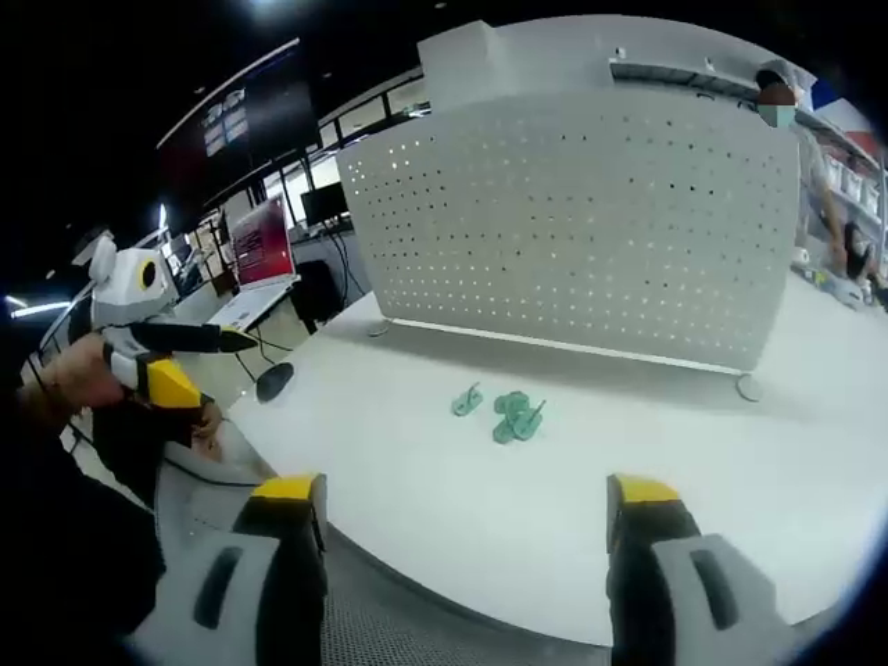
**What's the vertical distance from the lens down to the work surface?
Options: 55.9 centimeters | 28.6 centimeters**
28.6 centimeters

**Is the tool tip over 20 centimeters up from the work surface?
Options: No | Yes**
No

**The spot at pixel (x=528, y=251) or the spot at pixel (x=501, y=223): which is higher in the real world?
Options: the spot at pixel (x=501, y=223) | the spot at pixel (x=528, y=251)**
the spot at pixel (x=501, y=223)

